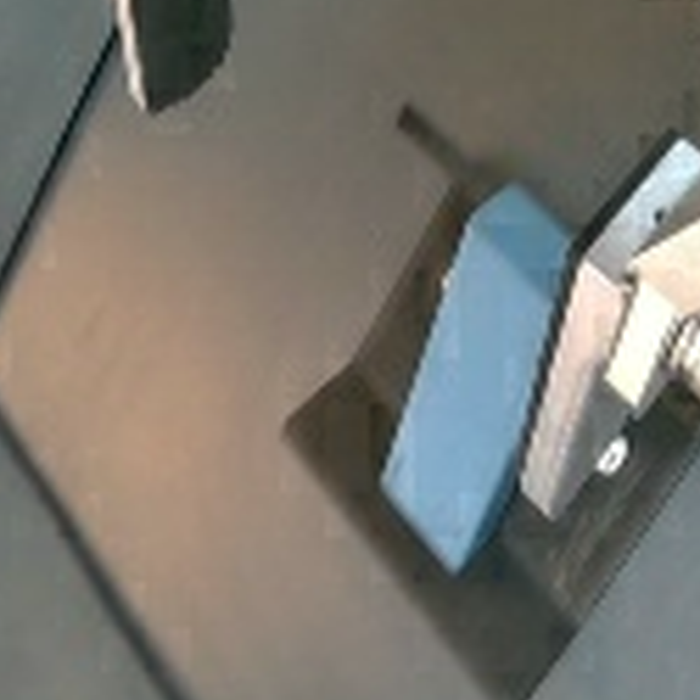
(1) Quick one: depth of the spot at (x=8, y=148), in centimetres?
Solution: 43
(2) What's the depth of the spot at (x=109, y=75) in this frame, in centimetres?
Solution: 43
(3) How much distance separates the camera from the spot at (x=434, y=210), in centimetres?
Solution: 36
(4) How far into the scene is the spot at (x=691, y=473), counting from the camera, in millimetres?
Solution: 318
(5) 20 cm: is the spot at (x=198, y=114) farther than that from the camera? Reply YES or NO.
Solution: YES.
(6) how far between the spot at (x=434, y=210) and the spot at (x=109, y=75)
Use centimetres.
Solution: 18
